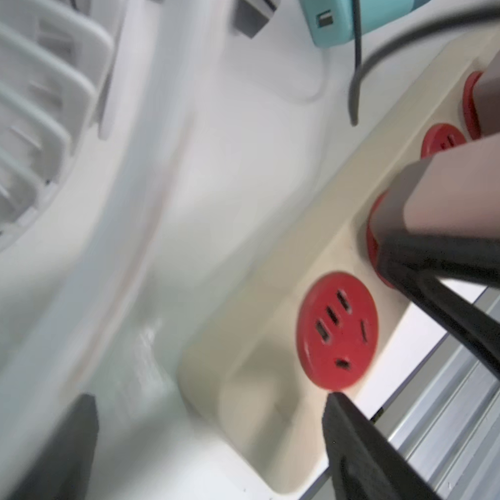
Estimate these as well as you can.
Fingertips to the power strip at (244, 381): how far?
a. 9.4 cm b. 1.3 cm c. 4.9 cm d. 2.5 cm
b
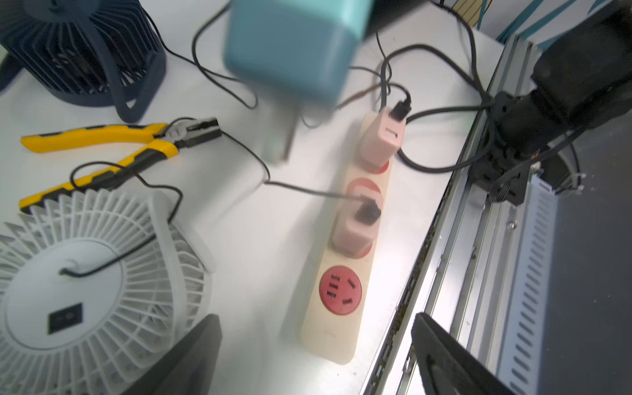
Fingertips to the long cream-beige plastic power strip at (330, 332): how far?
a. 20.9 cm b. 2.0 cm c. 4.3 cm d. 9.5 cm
d
